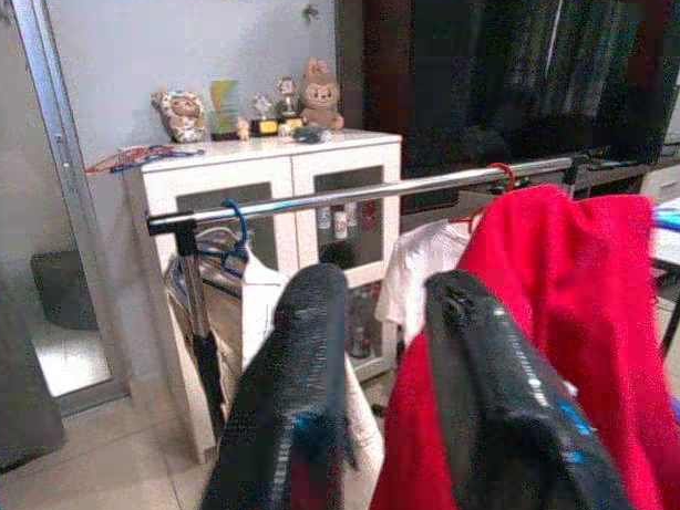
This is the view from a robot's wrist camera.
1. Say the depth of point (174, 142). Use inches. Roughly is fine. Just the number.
51
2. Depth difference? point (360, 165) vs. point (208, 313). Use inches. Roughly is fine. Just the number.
23
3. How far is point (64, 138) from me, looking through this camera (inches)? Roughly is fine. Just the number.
47
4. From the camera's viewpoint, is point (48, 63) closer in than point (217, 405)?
no
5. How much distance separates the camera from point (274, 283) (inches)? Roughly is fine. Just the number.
22
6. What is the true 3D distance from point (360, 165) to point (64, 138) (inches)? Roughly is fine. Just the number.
31
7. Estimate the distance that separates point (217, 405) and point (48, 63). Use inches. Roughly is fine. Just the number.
40
